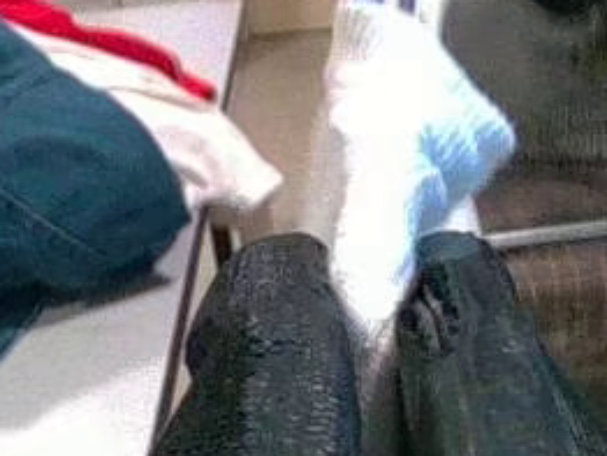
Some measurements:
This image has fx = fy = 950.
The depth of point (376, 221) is 8.7 cm.
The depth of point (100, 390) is 42.8 cm.
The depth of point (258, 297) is 7.7 cm.
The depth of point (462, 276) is 8.0 cm.
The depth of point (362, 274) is 8.3 cm.
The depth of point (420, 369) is 7.2 cm.
